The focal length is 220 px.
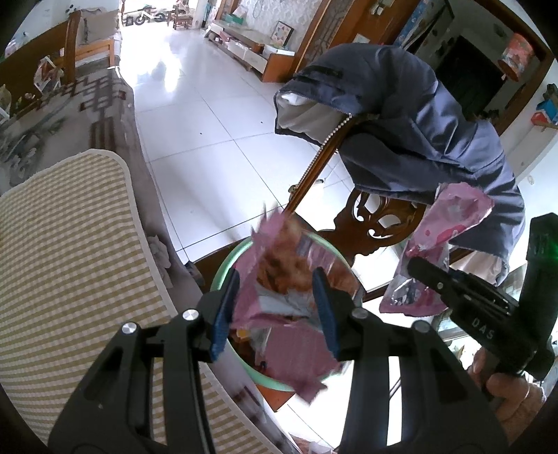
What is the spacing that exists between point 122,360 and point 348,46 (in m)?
0.500

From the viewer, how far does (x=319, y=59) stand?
347 millimetres

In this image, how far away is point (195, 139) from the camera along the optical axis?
128.0 centimetres

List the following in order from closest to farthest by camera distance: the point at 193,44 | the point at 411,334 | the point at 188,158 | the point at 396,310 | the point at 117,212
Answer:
the point at 411,334, the point at 396,310, the point at 117,212, the point at 188,158, the point at 193,44

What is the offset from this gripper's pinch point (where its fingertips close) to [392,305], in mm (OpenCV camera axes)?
(103, 42, 30)

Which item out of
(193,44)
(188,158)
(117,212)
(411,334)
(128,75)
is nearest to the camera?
(411,334)

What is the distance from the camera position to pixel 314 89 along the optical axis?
0.355 meters

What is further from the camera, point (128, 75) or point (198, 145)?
point (128, 75)

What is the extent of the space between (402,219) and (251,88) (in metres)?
2.022

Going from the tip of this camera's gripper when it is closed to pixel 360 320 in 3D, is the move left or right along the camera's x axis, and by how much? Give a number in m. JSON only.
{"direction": "right", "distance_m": 0.033}

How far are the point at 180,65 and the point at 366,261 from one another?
2.650 metres

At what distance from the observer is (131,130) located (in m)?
0.264

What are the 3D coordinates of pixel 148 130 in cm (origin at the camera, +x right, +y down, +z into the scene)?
(-89.1, -61.3, 119.4)

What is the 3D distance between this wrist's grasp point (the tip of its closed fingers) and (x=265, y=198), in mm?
1105

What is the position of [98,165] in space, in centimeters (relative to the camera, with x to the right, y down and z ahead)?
(-23.3, -7.0, 20.1)

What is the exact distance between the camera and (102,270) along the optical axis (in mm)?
154

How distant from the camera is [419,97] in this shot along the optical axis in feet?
0.779

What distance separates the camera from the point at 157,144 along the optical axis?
45.86 inches

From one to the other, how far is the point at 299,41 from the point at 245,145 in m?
1.568

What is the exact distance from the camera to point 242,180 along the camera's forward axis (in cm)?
123.0

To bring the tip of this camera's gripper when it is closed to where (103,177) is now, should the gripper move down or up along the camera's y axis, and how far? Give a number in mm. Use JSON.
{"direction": "up", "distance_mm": 86}

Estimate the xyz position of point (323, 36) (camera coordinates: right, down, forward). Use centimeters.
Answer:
(45.7, -178.7, 150.5)

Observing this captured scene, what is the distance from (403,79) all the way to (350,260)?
1.439 feet

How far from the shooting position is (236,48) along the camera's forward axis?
2028mm

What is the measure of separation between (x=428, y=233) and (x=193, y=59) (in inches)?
114.51

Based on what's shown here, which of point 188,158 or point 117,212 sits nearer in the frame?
point 117,212
